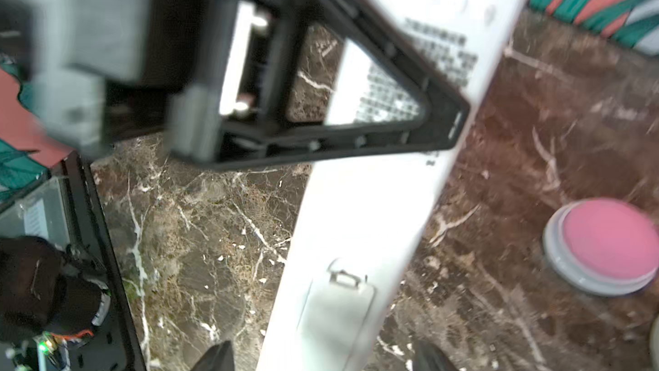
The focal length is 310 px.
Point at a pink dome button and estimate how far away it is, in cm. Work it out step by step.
Pixel: (601, 239)
Edge pixels: (581, 288), (624, 203)
Apparent size = √((624 - 581)² + (288 - 203)²) = 95 px
Actual size ≈ 8.5 cm
Depth = focal length · actual size / apparent size = 310 · 8.5 / 95 = 27.7 cm
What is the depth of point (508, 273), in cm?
31.5
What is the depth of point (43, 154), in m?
0.556
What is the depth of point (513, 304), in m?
0.302
